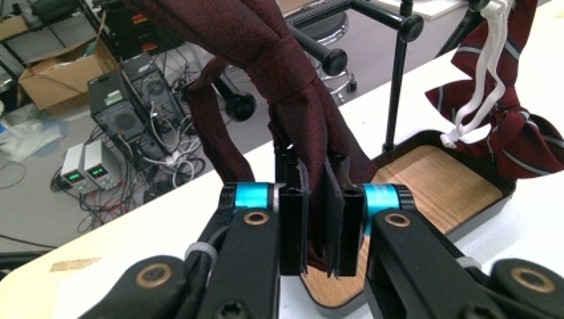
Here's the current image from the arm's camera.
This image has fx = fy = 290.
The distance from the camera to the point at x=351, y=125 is 0.40 m.
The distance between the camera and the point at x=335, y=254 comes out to 0.09 m.
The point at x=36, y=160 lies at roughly 1.76 m from the camera.
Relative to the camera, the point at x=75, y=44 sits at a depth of 2.25 m.
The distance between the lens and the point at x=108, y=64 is 2.02 m.
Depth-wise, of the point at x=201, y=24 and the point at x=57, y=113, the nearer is the point at x=201, y=24.
